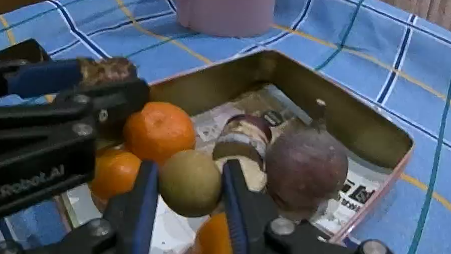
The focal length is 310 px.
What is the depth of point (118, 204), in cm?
9.0
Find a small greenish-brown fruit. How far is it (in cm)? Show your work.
Pixel: (189, 175)
Endpoints: (190, 150), (190, 217)
Apparent span = 217 - 150 = 67 px
Real span ≈ 2.5 cm
Distance = focal length * real span / apparent span = 310 * 2.5 / 67 = 11.6 cm
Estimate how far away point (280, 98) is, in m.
0.259
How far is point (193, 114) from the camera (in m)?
0.246
